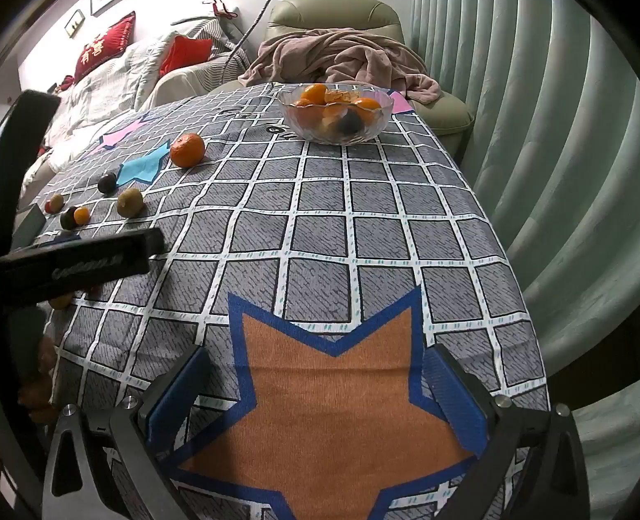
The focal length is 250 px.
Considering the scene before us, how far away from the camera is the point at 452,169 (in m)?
0.223

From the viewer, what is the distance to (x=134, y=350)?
0.345 feet

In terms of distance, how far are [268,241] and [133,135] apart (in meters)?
0.453

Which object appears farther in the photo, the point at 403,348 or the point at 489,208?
the point at 489,208

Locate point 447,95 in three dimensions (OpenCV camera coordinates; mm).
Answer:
(453, -595, 683)

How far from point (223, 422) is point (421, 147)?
0.991 ft

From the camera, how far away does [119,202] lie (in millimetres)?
166

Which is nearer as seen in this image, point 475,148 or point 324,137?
point 324,137

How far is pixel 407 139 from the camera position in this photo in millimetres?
267

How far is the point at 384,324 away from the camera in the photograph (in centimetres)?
12.0

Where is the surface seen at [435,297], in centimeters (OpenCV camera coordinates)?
(6.4, 2.0, 12.9)

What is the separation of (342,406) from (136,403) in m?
0.082

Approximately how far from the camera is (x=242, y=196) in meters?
0.190

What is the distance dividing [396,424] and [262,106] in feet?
1.454

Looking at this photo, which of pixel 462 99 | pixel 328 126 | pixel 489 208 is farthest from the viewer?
pixel 462 99

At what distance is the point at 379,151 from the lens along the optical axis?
0.244 meters

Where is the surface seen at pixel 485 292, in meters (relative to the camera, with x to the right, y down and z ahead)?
(0.100, 0.018, 0.128)

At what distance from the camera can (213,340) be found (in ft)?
0.374

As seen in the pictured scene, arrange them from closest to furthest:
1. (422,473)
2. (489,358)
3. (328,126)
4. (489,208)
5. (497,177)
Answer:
(422,473), (489,358), (328,126), (497,177), (489,208)

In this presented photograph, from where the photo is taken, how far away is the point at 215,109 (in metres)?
0.384

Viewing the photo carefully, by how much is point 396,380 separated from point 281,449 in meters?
0.059

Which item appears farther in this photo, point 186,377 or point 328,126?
point 328,126

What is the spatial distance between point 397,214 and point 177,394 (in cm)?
17.0
